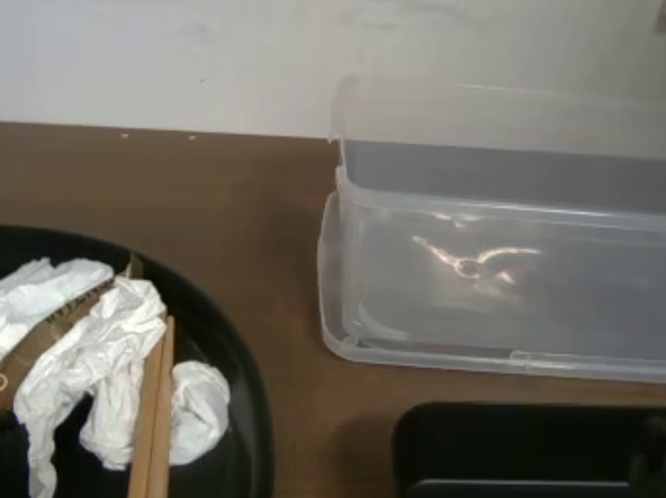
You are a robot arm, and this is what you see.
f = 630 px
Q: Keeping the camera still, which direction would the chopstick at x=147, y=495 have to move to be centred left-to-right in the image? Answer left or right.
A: right
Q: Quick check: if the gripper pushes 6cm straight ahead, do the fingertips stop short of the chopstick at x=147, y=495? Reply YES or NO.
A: YES
